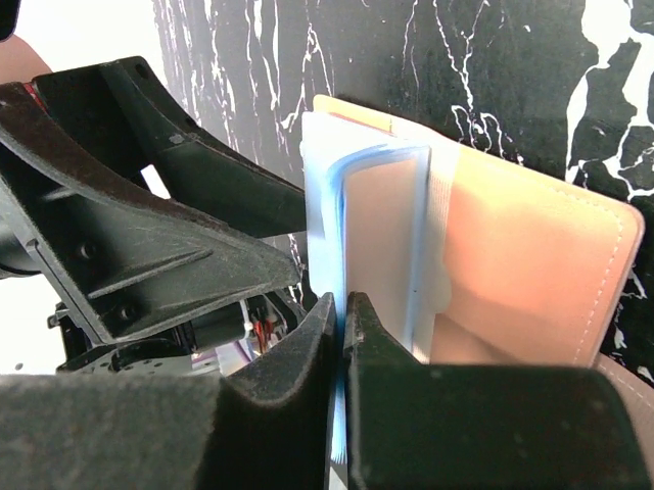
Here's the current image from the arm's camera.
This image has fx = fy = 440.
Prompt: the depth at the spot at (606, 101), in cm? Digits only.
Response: 9.8

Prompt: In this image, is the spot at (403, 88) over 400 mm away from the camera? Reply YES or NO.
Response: NO

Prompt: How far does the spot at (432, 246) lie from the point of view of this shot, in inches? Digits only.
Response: 6.1

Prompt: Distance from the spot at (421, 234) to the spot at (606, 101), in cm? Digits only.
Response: 7.3

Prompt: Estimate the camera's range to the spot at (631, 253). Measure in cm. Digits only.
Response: 9.5

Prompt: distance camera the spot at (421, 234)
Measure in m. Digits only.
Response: 0.157

